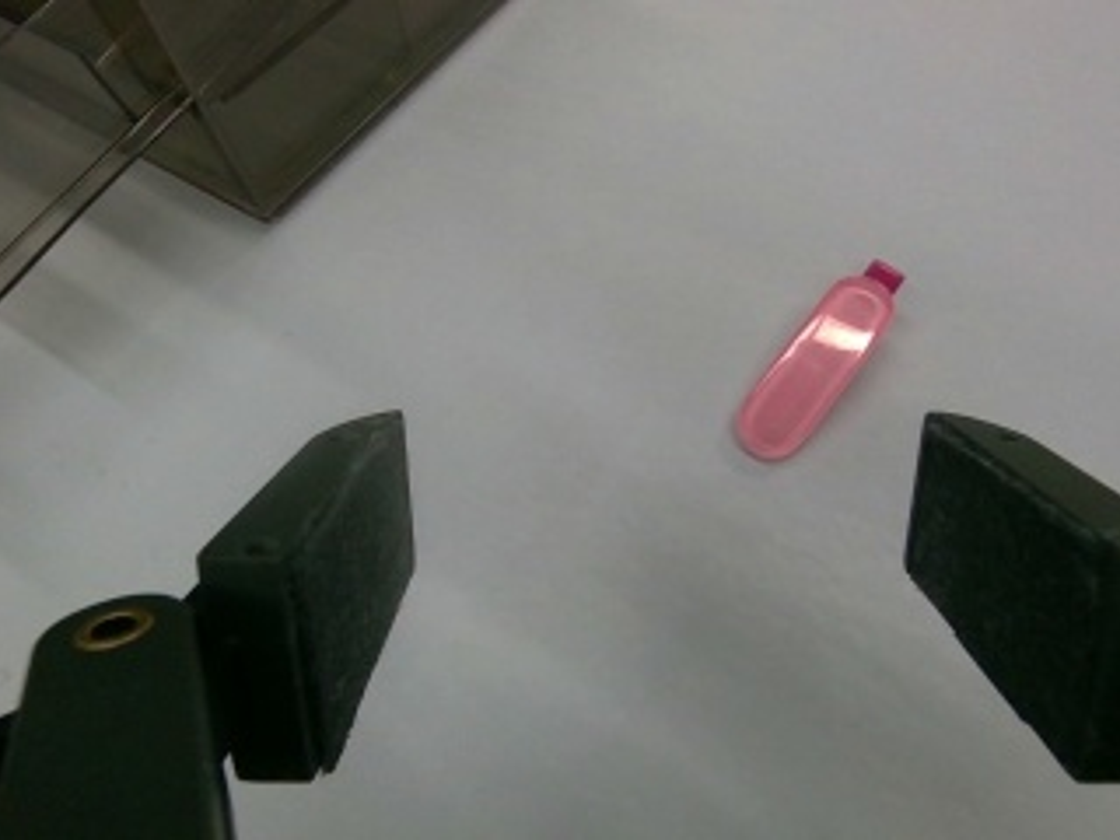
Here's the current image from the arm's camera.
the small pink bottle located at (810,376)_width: 14 millimetres
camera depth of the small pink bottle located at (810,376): 163 millimetres
